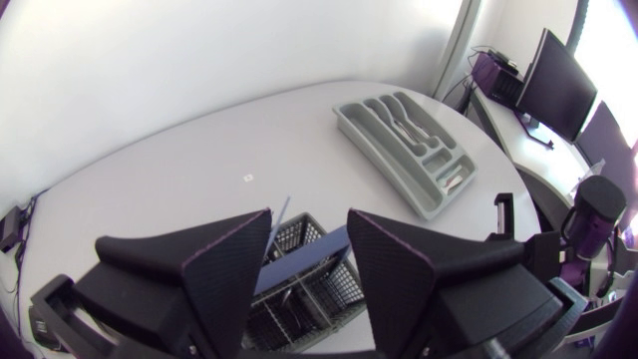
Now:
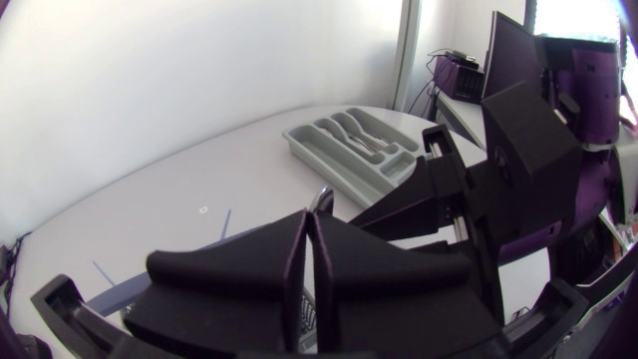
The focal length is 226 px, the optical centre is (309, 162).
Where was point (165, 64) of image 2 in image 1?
[215, 20]
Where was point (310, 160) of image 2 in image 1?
[357, 140]
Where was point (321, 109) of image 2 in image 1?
[364, 85]
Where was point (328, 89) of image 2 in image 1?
[373, 65]
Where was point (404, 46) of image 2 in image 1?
[456, 41]
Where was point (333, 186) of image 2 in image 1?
[377, 170]
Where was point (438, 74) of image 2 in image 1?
[478, 70]
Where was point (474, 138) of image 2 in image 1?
[502, 143]
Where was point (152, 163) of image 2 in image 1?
[187, 119]
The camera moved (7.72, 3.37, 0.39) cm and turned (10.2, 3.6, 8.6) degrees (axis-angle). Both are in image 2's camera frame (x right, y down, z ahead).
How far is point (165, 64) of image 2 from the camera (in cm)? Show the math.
Match in image 1: (215, 20)
Lens distortion: too large to triangulate
Depth ~ 46.2 cm
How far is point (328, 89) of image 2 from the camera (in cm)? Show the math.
Match in image 1: (373, 65)
Lens distortion: too large to triangulate
Depth ~ 90.0 cm
